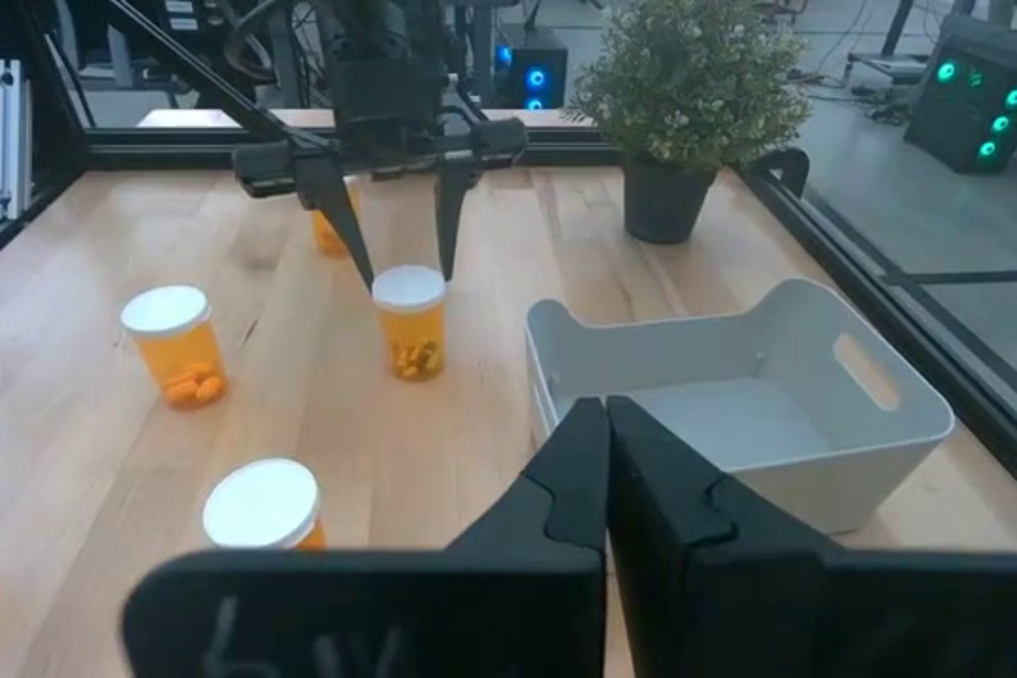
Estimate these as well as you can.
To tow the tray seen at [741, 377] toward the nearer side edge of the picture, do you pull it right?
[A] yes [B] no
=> A
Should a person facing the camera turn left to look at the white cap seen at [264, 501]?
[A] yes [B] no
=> B
